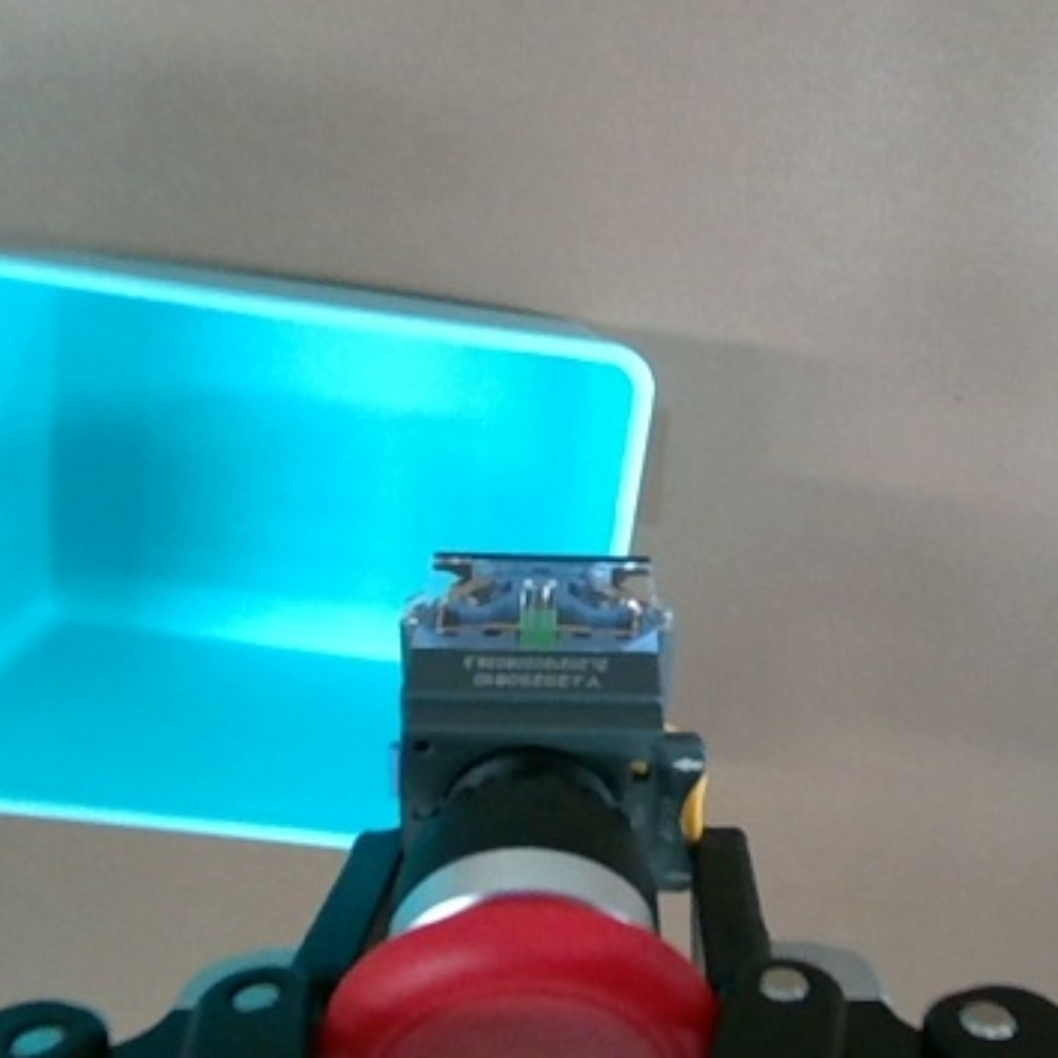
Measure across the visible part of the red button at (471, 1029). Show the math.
Actual size ≈ 3.7 cm
Endpoints: (324, 1029), (712, 1029)
Size in the image = 712 - 324 = 388 px
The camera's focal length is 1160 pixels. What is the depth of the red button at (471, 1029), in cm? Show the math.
Depth = focal length · actual size / size in the image = 1160 · 3.7 / 388 = 11.1 cm
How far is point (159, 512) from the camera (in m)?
0.286
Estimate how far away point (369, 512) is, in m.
0.288
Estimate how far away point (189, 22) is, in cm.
25.7
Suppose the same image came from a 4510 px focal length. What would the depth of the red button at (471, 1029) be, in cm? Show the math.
Depth = focal length · actual size / size in the image = 4510 · 3.7 / 388 = 43.0 cm
